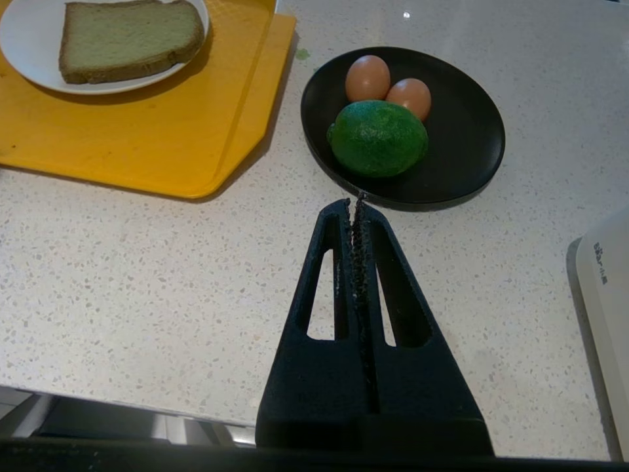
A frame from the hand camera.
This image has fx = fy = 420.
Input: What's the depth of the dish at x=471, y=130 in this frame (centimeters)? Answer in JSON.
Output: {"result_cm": 42.5}
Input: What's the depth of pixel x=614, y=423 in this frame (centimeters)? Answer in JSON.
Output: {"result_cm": 30.0}
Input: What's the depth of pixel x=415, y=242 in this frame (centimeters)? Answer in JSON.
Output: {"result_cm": 37.0}
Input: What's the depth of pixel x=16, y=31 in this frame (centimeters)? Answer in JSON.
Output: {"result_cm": 41.4}
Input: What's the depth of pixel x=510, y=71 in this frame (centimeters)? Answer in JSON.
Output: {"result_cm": 48.7}
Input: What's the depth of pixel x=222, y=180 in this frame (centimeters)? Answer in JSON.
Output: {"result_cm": 35.8}
